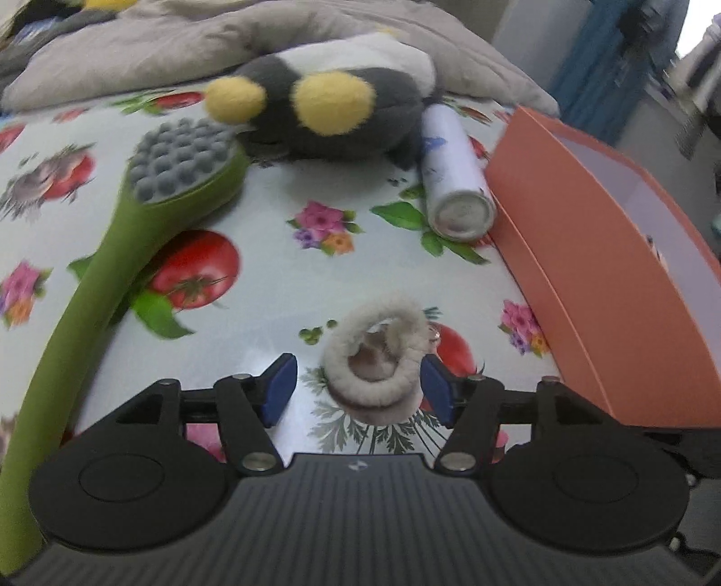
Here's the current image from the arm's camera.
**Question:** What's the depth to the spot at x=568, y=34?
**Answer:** From the lens, the spot at x=568, y=34 is about 57 inches away.

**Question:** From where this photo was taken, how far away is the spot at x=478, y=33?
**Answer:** The distance from the camera to the spot at x=478, y=33 comes out to 59 inches.

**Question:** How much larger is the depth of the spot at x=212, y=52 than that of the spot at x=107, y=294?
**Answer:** Subtracting the depth of the spot at x=107, y=294 from that of the spot at x=212, y=52 gives 7 inches.

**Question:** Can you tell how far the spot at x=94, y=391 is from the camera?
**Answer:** The photo places the spot at x=94, y=391 at a depth of 5 inches.

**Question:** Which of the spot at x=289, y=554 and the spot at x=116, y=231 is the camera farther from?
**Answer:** Of the spot at x=289, y=554 and the spot at x=116, y=231, the one farther from the camera is the spot at x=116, y=231.

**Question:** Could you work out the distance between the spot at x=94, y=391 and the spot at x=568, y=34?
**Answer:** Measured in 3D, the distance from the spot at x=94, y=391 to the spot at x=568, y=34 is 105 inches.

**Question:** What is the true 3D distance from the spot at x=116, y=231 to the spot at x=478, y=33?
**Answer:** Between the spot at x=116, y=231 and the spot at x=478, y=33, the distance is 84 inches.

